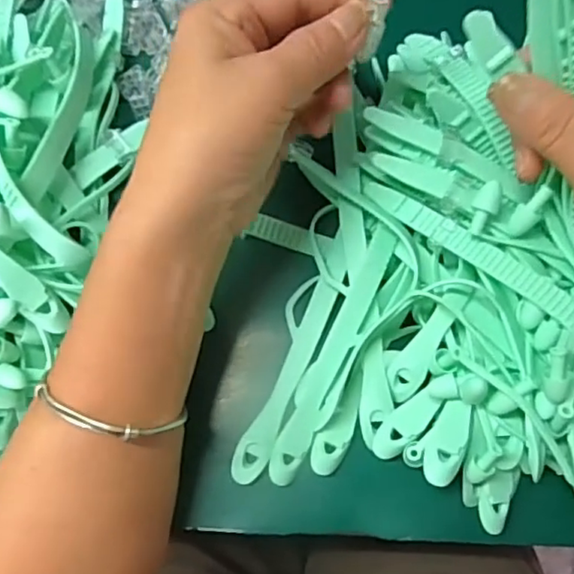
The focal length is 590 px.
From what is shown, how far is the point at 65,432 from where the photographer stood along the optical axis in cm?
23.2

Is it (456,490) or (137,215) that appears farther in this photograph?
(456,490)

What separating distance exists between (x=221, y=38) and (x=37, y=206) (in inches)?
4.79

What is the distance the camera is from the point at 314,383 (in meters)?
0.290

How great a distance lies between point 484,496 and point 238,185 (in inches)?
7.03

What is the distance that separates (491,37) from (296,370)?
0.535 ft

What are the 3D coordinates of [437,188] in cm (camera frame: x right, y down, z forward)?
(6.7, -4.2, 27.3)

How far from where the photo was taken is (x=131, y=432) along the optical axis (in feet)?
0.746

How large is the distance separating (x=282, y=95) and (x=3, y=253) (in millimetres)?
145

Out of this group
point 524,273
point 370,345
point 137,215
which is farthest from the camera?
point 370,345

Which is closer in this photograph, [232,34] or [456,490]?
[232,34]

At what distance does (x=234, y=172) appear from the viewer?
0.782ft

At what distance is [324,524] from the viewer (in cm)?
27.8

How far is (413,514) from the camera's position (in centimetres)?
27.6

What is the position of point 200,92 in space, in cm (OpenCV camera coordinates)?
(-3.1, -7.0, 23.3)

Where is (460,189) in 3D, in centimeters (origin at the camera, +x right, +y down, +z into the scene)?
(7.7, -4.2, 27.4)

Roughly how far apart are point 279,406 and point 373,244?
9.2cm

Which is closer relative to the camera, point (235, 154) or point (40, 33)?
point (235, 154)

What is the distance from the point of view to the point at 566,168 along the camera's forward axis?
0.764ft

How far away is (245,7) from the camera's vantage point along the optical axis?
0.248 m

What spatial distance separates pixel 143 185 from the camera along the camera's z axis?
23.6cm

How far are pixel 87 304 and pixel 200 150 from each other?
75mm

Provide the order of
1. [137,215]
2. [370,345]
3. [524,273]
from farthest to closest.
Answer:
[370,345] > [524,273] > [137,215]
